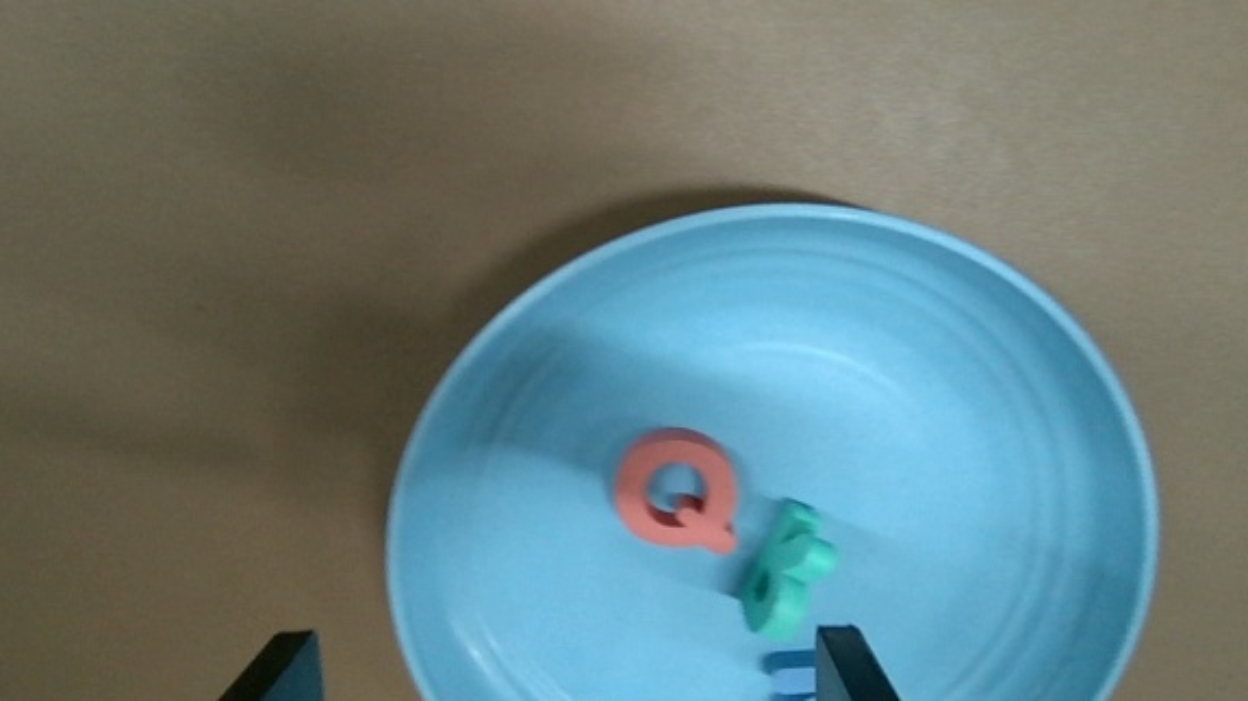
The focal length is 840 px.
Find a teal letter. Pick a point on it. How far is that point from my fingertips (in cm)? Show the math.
Where the fingertips would meet: pixel (570, 639), depth ~ 16.4 cm
Teal letter: pixel (788, 569), depth ~ 21.8 cm
Forward = object depth - fingertip depth = 21.8 - 16.4 = 5.4 cm
Right of the fingertips ~ 5.3 cm
Down from the fingertips ~ 0.2 cm
Straight-line distance = sqrt(forward**2 + right**2 + down**2) = sqrt(5.4**2 + 5.3**2 + 0.2**2) = 7.6 cm
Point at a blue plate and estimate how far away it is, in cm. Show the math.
Pixel: (969, 396)
Edges: (397, 636), (1133, 414)
Size in pixels = sqrt((1133 - 397)**2 + (636 - 414)**2) = 769 px
Actual size ~ 19.3 cm
Distance from the camera = focal length * actual size / size in pixels = 840 * 19.3 / 769 = 21.1 cm
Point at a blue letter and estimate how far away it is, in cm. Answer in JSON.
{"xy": [799, 684], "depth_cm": 24.2}
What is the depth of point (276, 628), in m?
0.249
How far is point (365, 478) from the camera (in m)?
0.235
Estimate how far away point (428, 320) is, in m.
0.222
